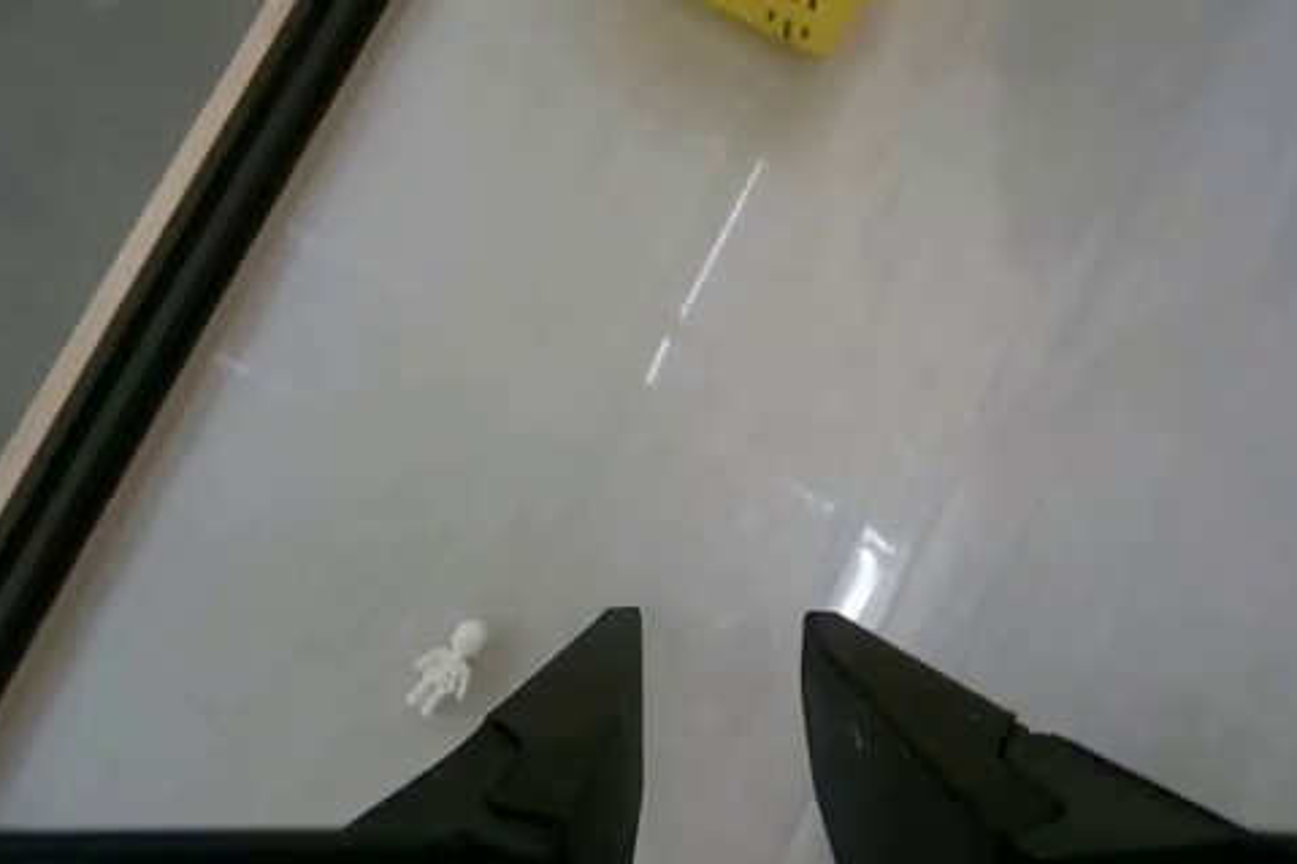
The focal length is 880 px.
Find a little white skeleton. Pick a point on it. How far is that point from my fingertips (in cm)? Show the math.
Where the fingertips would meet: at (728, 650), depth ≈ 11.0 cm
Little white skeleton: at (442, 664), depth ≈ 30.0 cm
Forward = object depth - fingertip depth = 30.0 - 11.0 = 19.0 cm
Right of the fingertips ≈ -8.0 cm
Down from the fingertips ≈ 3.8 cm
Total distance = √(forward² + right² + down²) = √(19.0² + (-8.0)² + 3.8²) = 21.0 cm
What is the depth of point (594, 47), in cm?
33.5
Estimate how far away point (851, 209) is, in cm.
33.0
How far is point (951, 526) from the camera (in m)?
0.317
